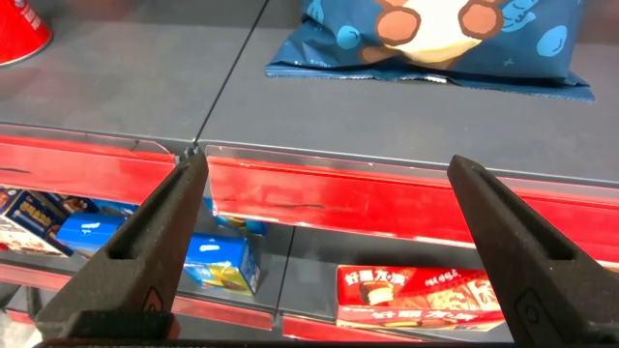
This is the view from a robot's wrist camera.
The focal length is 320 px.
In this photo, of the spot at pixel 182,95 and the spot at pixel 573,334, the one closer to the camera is the spot at pixel 573,334.
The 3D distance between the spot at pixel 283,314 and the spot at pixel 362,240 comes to 18.9 centimetres.
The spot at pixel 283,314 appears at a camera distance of 52.9 centimetres.
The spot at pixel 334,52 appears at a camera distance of 21.5 centimetres.
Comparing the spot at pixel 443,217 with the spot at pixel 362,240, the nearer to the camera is the spot at pixel 443,217.
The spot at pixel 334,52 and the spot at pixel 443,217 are 12.8 centimetres apart.
